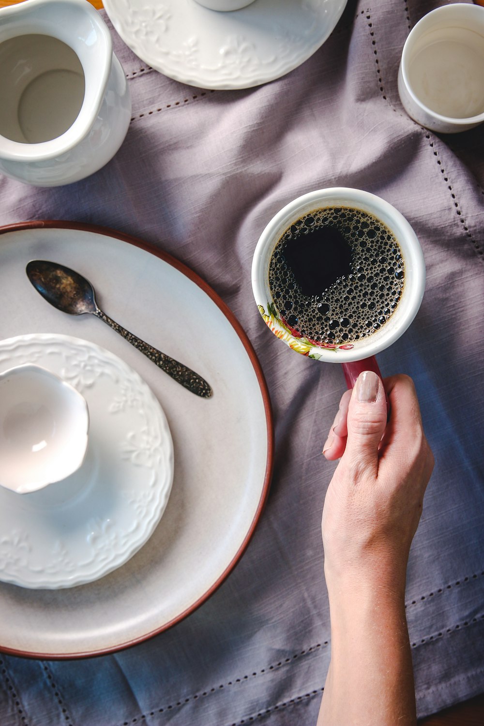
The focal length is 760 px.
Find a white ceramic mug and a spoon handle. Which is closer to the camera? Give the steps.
White ceramic mug: pixel (407, 293), depth ≈ 40.0 cm
Spoon handle: pixel (162, 360), depth ≈ 44.4 cm
Compare the depths: 40.0 < 44.4
Answer: white ceramic mug
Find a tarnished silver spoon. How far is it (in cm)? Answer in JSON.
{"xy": [85, 302], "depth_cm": 44.3}
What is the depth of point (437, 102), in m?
0.453
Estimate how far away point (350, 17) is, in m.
0.447
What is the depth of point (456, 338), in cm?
46.2
